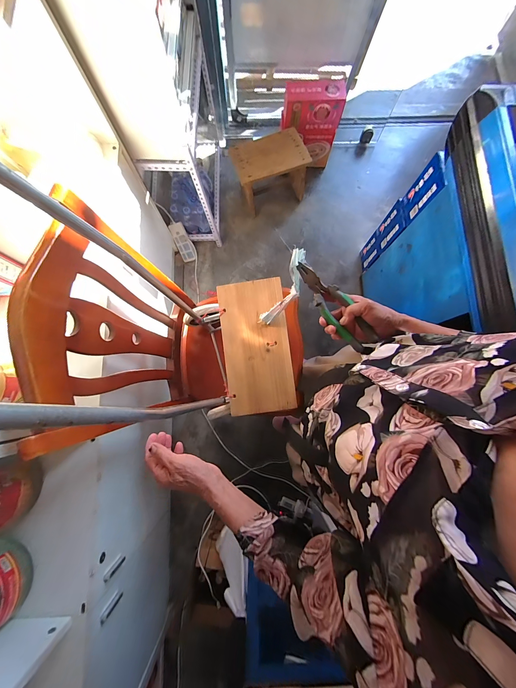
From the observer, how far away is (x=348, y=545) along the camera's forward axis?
270 mm

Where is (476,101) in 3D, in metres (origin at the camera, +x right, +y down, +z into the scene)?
(0.495, -0.549, 0.596)

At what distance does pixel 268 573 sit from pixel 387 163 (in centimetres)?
193.9

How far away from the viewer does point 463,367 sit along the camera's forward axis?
9.35 inches

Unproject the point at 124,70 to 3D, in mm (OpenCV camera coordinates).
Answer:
(-360, -738, 710)

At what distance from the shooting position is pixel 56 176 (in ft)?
2.601

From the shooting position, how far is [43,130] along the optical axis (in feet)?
2.304

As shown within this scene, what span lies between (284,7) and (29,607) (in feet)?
6.538

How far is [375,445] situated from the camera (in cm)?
24.1

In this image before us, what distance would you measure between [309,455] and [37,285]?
19.98 inches

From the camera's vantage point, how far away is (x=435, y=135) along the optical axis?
1.510 metres

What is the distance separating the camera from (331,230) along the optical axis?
56.31 inches

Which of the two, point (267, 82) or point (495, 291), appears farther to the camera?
point (267, 82)

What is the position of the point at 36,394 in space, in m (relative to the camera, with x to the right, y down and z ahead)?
(-0.326, 0.074, 0.386)

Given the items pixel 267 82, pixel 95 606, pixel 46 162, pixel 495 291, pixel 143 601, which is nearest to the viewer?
pixel 495 291

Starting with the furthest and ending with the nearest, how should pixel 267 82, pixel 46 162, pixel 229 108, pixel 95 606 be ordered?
pixel 267 82 → pixel 229 108 → pixel 46 162 → pixel 95 606

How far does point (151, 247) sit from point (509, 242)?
1365 millimetres

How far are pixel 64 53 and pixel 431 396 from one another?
997 mm

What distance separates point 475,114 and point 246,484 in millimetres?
1409

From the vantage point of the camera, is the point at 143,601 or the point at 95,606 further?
the point at 143,601

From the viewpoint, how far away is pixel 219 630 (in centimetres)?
96.0

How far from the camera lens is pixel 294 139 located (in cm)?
121.3
